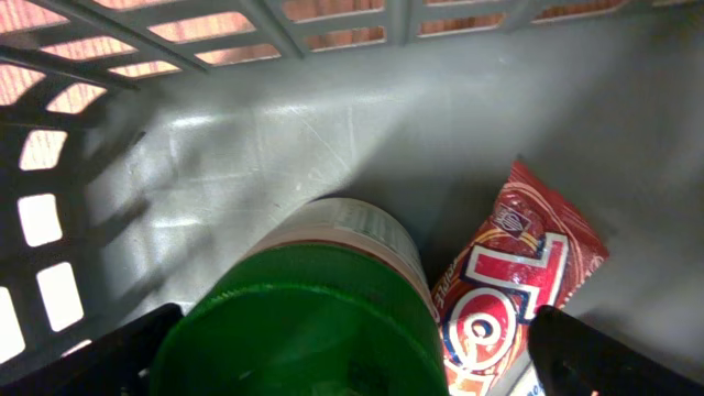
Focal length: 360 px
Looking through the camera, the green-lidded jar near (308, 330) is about 0.069 metres away.
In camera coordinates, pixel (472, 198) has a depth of 0.144 metres.
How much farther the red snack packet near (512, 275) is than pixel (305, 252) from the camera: 0.043 metres.
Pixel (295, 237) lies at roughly 0.095 metres from the camera.
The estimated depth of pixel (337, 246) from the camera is 0.089 metres.
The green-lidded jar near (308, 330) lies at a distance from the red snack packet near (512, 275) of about 0.086 metres.
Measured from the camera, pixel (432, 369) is 0.069 metres away.
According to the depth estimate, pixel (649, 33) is 0.124 metres from the camera.
